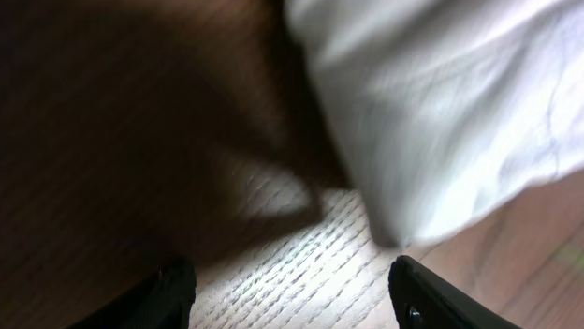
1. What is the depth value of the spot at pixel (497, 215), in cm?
14.6 cm
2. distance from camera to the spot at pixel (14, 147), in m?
0.077 m
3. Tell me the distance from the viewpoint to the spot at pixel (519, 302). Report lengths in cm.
16.4 cm
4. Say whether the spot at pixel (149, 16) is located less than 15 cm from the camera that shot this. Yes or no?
Yes
